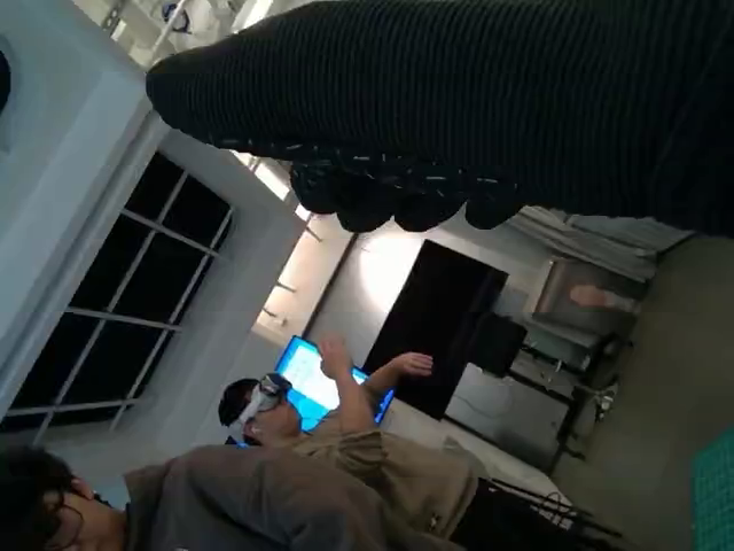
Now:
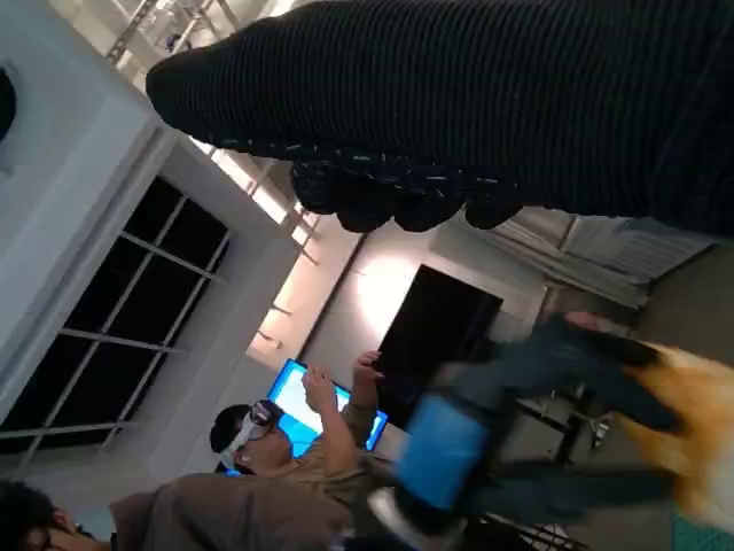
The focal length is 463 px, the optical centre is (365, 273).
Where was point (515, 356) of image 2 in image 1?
moved
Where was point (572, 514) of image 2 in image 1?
moved
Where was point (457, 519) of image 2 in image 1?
moved
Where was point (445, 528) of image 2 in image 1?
moved
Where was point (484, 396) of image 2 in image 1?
moved
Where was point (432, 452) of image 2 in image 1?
moved
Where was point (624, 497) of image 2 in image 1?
moved
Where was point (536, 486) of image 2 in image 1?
moved
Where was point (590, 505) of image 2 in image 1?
moved
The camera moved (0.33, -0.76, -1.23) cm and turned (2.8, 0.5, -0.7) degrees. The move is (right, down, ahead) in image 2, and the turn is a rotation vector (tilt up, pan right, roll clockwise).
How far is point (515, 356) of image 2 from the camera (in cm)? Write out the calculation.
Same point in image 1: it moved, so can't triangulate
Estimated depth ≈ 21.5 cm
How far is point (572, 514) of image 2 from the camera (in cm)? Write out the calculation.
Same point in image 1: it moved, so can't triangulate
Estimated depth ≈ 20.8 cm
